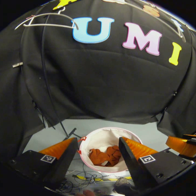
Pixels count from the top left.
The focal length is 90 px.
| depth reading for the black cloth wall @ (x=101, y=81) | 0.722 m |
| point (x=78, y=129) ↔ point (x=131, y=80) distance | 0.879 m |
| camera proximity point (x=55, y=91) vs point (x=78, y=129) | point (x=55, y=91) |
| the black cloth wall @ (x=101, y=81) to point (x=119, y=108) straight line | 0.414 m |
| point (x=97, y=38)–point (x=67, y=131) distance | 1.153 m |
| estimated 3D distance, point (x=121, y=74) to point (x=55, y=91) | 0.646 m |
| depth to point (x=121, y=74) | 0.677 m |
